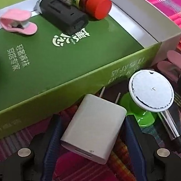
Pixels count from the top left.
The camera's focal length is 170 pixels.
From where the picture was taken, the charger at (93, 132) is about 10.4 centimetres away.
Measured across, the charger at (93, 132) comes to 3.2 centimetres.
